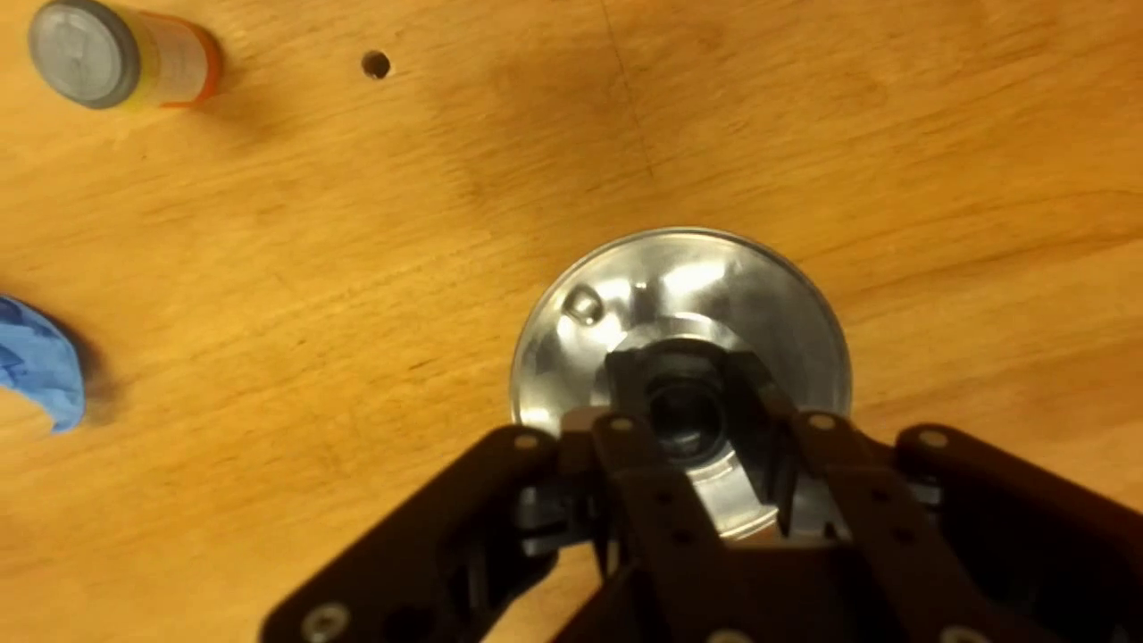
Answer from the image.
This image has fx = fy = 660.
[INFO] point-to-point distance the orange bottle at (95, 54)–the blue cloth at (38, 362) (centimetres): 13.7
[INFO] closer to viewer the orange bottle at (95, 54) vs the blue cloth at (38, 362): orange bottle
